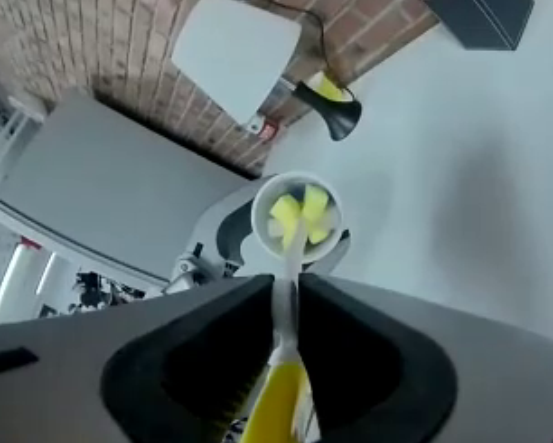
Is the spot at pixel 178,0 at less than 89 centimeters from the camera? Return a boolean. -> True
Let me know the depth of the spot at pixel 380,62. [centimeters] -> 49.3 centimeters.
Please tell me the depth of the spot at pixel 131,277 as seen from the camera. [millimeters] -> 906 millimeters.
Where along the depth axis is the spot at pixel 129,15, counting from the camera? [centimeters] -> 52.2 centimeters.
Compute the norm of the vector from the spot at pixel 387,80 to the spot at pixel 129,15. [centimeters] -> 66.1 centimeters.
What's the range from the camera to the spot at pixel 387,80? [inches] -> 17.8 inches.
